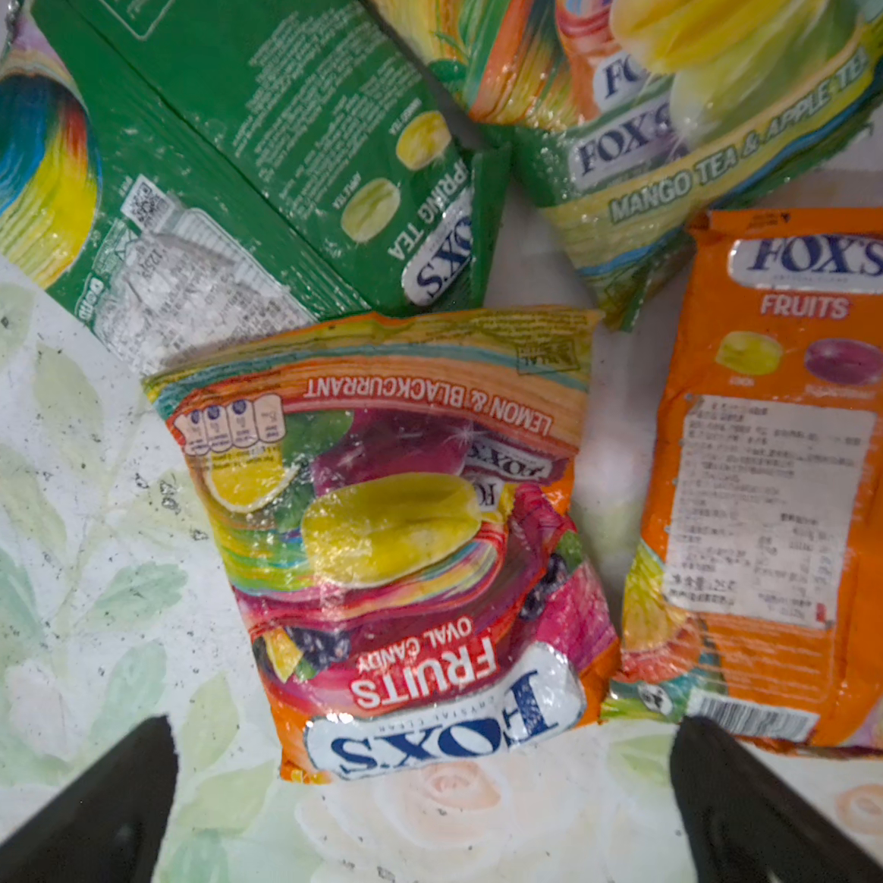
Taken left-right from the claw, the green packet seen at (230,186) is located 0.055 meters to the left.
The three-part move needed to put the fingertips on the yellow-green mango tea packet seen at (681,106) is 0.061 meters to the right, 0.102 meters up and 0.084 meters forward.
To center on the orange packet seen at (853,477), the arm must translate right.
Moving straight along its axis, the tool tip reaches the level of the orange packet seen at (853,477) after 0.058 meters.
